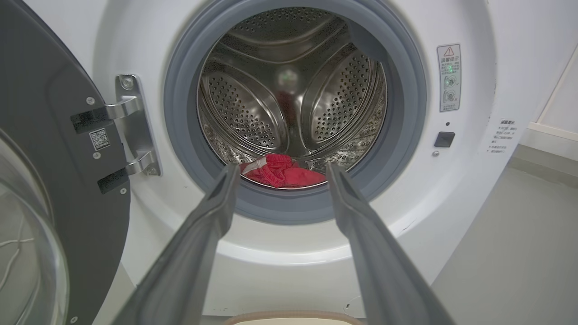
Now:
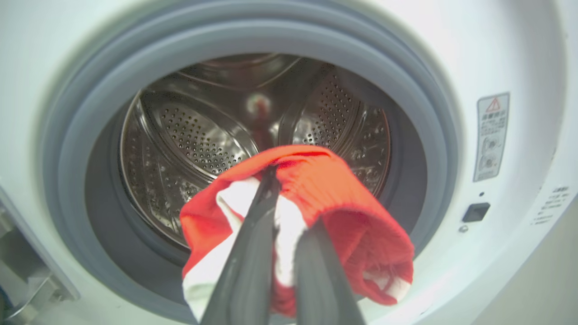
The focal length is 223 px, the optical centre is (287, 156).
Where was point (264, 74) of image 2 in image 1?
[295, 52]
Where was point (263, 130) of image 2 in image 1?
[290, 101]
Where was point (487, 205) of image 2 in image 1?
[452, 133]
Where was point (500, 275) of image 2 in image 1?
[468, 200]
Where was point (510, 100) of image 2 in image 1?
[461, 49]
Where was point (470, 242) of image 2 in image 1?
[442, 165]
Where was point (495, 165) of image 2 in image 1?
[456, 100]
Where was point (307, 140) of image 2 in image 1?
[326, 114]
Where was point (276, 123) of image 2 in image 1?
[301, 96]
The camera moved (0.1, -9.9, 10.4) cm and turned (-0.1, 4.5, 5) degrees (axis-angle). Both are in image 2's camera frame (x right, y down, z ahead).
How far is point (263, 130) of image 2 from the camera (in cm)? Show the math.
Same point in image 1: (290, 101)
Lens distortion: small
Without the rotation = (290, 101) rotated by (0.1, -4.5, -5) degrees = (268, 101)
Shift in y = 101 - 130 = -29 px
Pixels from centre = 101 - 156 = -55 px
Depth = (focal length * move down - pixels from centre * move ahead) / shift = (223 * (-9.9) - (-55) * 10.4) / (-29) = (-2207.7 - (-572)) / (-29) = -1635.7 / (-29) = 56.4 cm
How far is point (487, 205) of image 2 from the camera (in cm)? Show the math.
Same point in image 1: (452, 133)
Lens distortion: too large to triangulate
Depth by eye: about 21.5 cm
